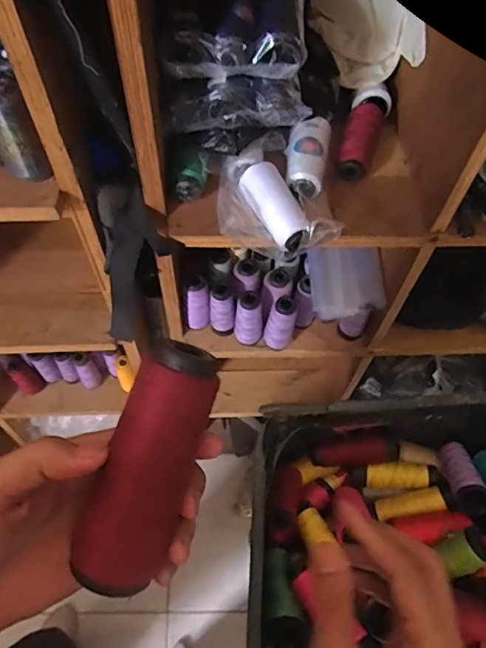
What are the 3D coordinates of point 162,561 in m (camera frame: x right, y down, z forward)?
(-0.039, 0.113, 0.230)

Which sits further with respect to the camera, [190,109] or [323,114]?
[323,114]

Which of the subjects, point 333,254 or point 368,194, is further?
point 333,254

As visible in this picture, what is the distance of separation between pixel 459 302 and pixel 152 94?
611 millimetres

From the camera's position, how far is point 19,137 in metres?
0.489

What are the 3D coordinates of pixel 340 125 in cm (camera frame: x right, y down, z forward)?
(13.4, -27.5, 66.6)

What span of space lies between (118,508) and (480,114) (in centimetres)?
47.3

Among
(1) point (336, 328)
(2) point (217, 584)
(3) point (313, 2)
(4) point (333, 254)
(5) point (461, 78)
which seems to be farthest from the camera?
(2) point (217, 584)

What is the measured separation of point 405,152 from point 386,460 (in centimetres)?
43.2

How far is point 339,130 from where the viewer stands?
667 millimetres

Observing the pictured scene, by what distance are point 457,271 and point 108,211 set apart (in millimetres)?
577

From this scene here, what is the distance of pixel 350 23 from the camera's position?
0.622 meters

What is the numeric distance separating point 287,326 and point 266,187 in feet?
0.891

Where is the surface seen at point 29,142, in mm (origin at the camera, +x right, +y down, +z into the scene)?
(-219, -186, 496)

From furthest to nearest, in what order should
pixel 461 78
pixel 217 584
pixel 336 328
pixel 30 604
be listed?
pixel 217 584
pixel 336 328
pixel 461 78
pixel 30 604

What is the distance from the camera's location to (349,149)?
0.601 metres

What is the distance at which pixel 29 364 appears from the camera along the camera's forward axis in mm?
1036

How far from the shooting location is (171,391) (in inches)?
8.32

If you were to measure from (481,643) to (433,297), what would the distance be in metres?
0.506

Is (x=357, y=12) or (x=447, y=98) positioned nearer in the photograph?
(x=447, y=98)

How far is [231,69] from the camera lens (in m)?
0.498

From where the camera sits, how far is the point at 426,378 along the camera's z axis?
991 mm

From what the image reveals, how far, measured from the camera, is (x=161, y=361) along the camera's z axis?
0.208 metres
